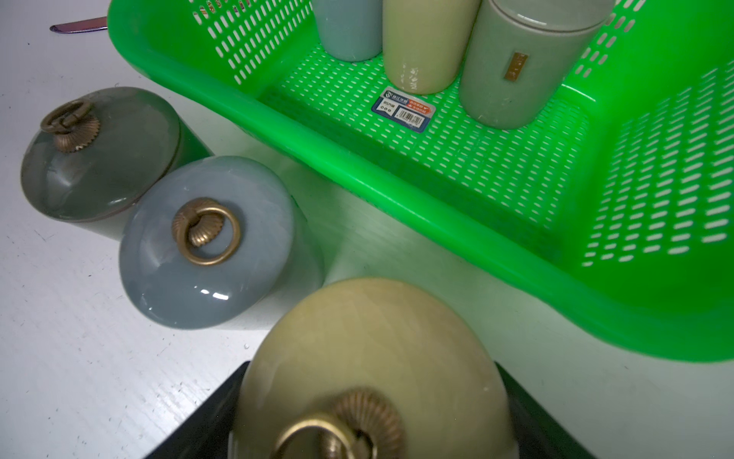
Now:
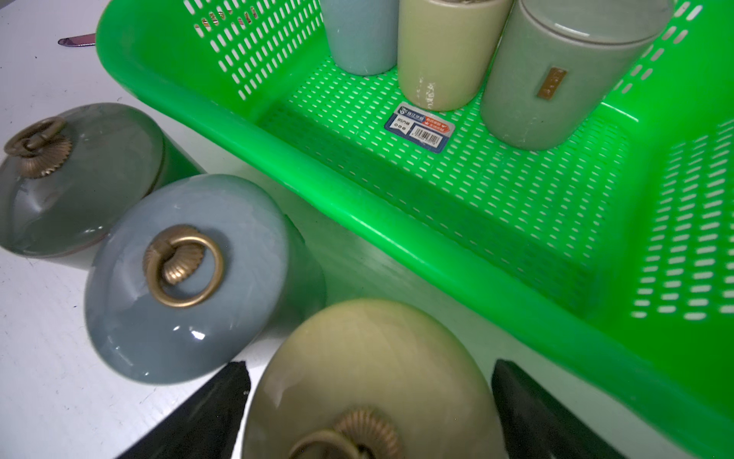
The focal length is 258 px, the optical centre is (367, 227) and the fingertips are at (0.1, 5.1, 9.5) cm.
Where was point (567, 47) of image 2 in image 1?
[527, 34]
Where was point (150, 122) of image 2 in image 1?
[164, 103]
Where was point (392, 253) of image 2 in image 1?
[389, 210]
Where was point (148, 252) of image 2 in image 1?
[177, 218]
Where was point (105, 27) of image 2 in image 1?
[114, 13]
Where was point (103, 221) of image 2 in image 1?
[126, 194]
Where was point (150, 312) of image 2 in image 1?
[178, 269]
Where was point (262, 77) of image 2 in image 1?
[255, 63]
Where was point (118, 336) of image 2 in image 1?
[150, 292]
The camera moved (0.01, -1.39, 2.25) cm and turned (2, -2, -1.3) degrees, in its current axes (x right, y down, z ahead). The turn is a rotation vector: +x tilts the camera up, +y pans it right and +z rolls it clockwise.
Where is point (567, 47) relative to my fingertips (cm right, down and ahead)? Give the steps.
In image 1: (527, 34)
Lens distortion: small
With the camera's turn undone = (527, 34) rotated by (-2, 2, 1.3) degrees = (540, 47)
Disparity in x = 540 - 567 = -27 px
Pixels from centre = 540 - 367 = 173 px
Depth = (focal length * move right - pixels from centre * move ahead) / disparity = (258 * 0.01 - 173 * 2.25) / (-27) = (2.58 - 389.25) / (-27) = -386.67 / (-27) = 14.3 cm
Right of the camera ~ 11.1 cm
Down from the camera ~ -9.3 cm
Offset = (right, down, depth) - fingertips = (11.1, -9.3, 14.3) - (0.1, 5.1, 9.5) = (11.0, -14.4, 4.8) cm
Between the fingers? no
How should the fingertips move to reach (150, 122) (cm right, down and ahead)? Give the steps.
In image 1: (164, 103)
Lens distortion: small
With the camera's turn undone = (164, 103) rotated by (-2, 2, 1.3) degrees = (184, 113)
Disparity in x = 184 - 150 = 34 px
Pixels from centre = 184 - 367 = -183 px
Depth = (focal length * move right - pixels from centre * move ahead) / disparity = (258 * 0.01 - (-183) * 2.25) / 34 = (2.58 - (-411.75)) / 34 = 414.33 / 34 = 12.2 cm
Right of the camera ~ -10.3 cm
Down from the camera ~ -4.6 cm
Offset = (right, down, depth) - fingertips = (-10.3, -4.6, 12.2) - (0.1, 5.1, 9.5) = (-10.4, -9.7, 2.7) cm
Between the fingers? no
